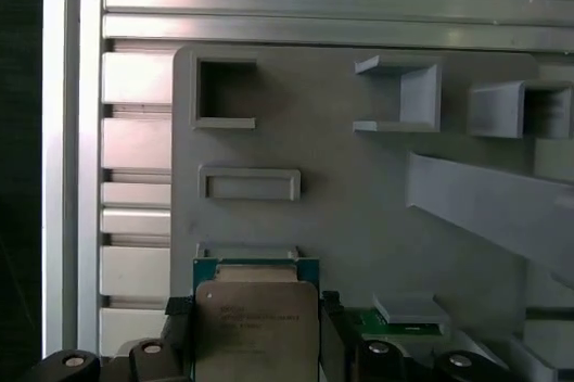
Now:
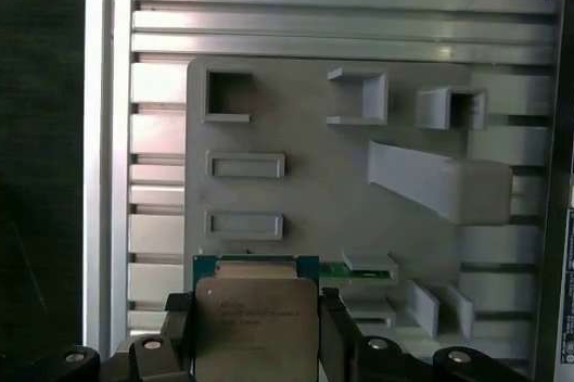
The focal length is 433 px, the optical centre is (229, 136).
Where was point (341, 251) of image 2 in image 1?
[372, 294]
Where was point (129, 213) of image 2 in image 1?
[101, 244]
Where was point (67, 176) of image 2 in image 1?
hidden
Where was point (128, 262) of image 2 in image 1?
[100, 305]
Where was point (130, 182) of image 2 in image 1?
[102, 205]
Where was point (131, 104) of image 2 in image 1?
[103, 105]
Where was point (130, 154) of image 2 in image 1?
[102, 169]
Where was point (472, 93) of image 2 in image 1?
[553, 90]
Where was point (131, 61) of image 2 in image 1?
[103, 50]
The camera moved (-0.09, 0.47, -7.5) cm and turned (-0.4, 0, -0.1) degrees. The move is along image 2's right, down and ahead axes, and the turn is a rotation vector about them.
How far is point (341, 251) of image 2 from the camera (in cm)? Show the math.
In image 1: (372, 294)
Lens distortion: small
With the camera's turn undone = (372, 294) rotated by (0.4, 0, 0.1) degrees = (371, 291)
Parallax in y = 291 − 251 = 40 px
Pixels from centre = 291 − 136 = 155 px
Depth = (focal length × move down − pixels from centre × move ahead) / parallax = (433 × 0.47 − 155 × (-7.5)) / 40 = (203.51 − (-1162.5)) / 40 = 1366.01 / 40 = 34.2 cm
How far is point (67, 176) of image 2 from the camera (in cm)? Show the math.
In image 1: hidden, so can't triangulate
Estimated depth ≈ 119.4 cm
